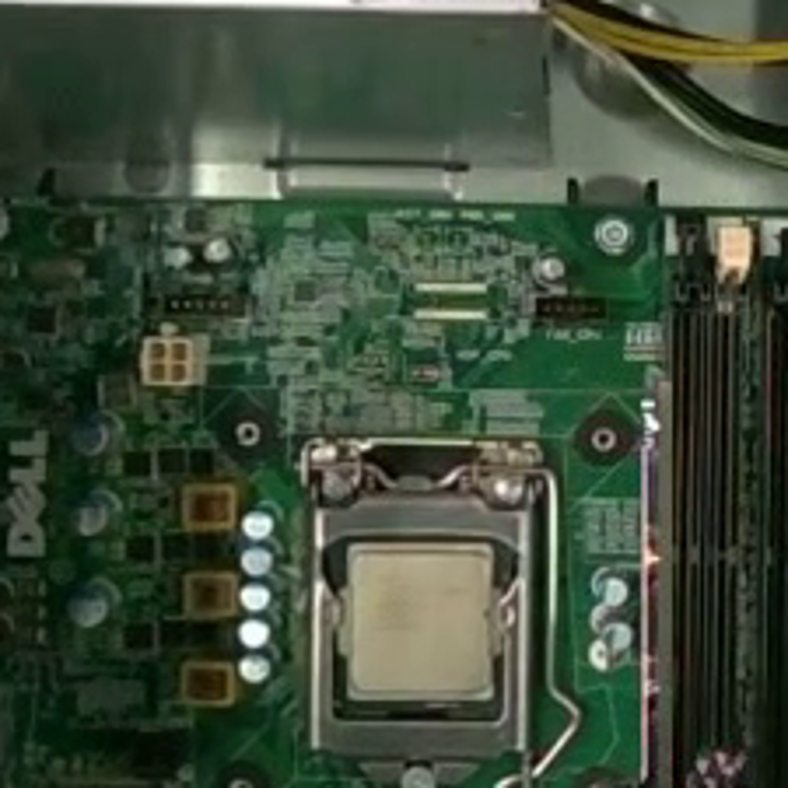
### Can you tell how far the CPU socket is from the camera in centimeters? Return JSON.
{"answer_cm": 28.7}

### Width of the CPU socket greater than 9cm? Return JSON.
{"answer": false}

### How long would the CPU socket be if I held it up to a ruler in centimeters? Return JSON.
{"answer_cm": 6.6}

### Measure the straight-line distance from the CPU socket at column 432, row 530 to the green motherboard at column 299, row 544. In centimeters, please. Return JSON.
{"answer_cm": 2.9}

